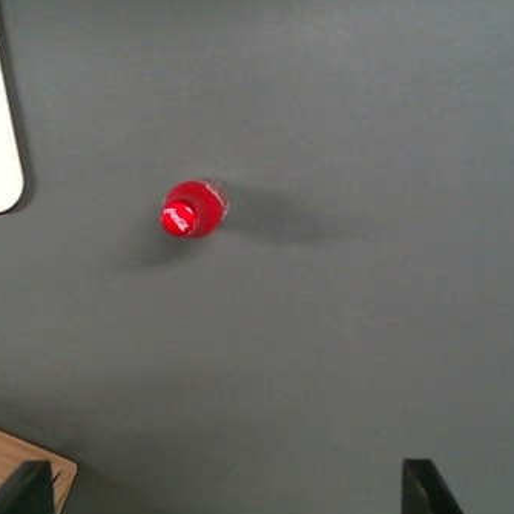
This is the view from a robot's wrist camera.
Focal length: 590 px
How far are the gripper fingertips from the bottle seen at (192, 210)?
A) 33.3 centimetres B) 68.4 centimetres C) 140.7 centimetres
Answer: A) 33.3 centimetres
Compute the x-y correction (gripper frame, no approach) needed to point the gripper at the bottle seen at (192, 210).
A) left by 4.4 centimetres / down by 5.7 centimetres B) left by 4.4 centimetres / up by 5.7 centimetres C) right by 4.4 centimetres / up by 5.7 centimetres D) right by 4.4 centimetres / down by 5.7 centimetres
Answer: B) left by 4.4 centimetres / up by 5.7 centimetres
